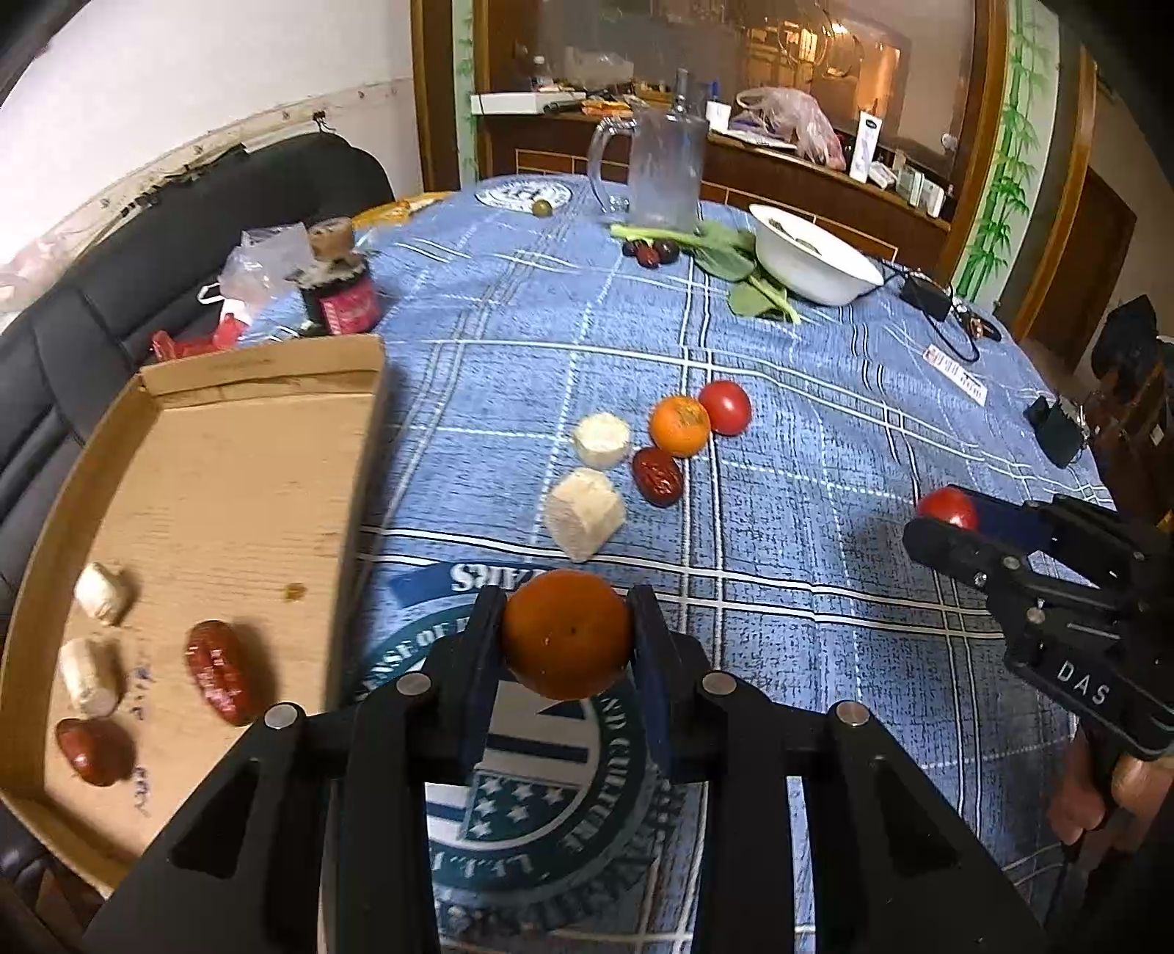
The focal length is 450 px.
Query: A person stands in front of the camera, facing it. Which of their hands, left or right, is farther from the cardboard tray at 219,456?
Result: Left
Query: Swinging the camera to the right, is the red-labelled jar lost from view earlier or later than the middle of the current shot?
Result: Earlier
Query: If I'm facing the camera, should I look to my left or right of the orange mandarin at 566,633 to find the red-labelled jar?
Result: Right
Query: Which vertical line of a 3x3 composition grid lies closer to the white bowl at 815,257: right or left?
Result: Right
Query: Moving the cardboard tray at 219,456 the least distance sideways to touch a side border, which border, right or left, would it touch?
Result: Left
